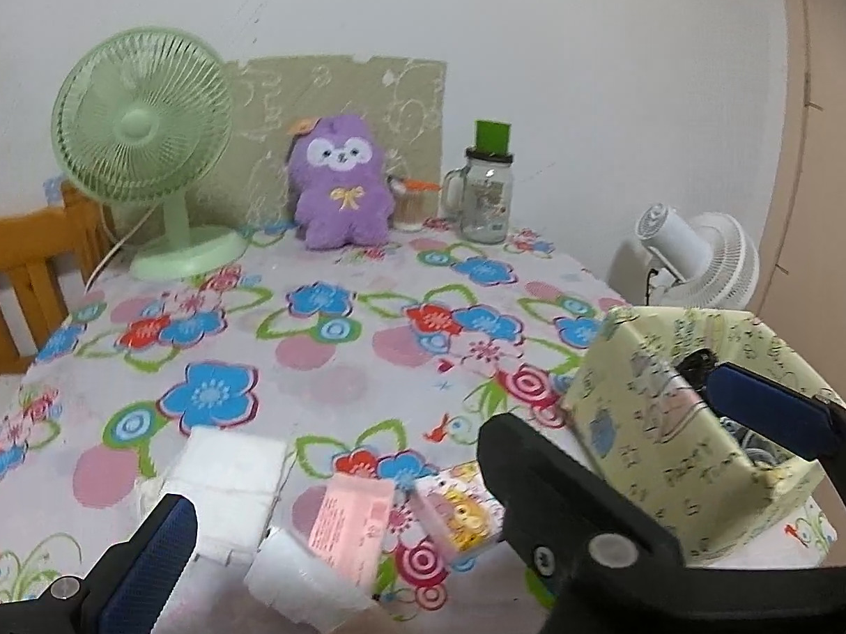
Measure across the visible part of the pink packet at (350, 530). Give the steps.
Real size ≈ 3.8 cm
Opposite edges: (315, 522), (382, 538)
Size in the image = √((382 - 315)² + (538 - 522)²) = 69 px
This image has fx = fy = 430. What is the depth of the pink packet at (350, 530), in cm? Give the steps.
Distance = focal length · real size / size in the image = 430 · 3.8 / 69 = 23.7 cm
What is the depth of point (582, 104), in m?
0.601
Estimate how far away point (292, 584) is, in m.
0.186
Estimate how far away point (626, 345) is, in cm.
22.1
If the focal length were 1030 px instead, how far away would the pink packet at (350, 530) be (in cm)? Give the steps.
Distance = focal length · real size / size in the image = 1030 · 3.8 / 69 = 56.7 cm
